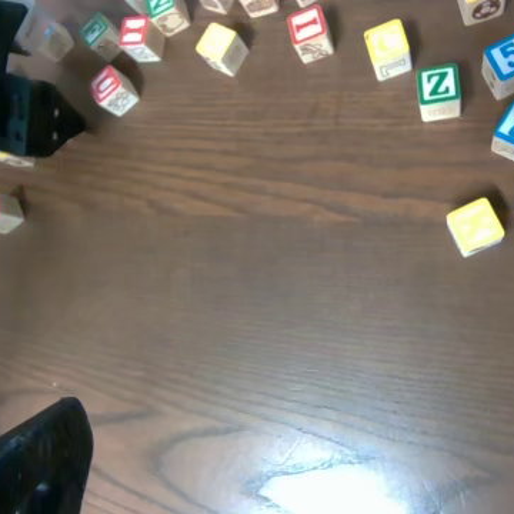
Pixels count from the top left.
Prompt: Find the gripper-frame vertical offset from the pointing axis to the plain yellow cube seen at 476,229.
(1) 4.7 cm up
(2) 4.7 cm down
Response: (2)

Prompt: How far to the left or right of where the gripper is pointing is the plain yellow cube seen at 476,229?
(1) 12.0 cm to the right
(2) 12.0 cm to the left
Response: (1)

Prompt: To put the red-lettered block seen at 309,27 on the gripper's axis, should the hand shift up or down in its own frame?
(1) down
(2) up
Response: (2)

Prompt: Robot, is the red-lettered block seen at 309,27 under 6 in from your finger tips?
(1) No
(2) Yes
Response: (1)

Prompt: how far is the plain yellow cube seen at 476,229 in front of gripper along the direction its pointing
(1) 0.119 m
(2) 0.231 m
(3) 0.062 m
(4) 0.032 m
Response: (2)

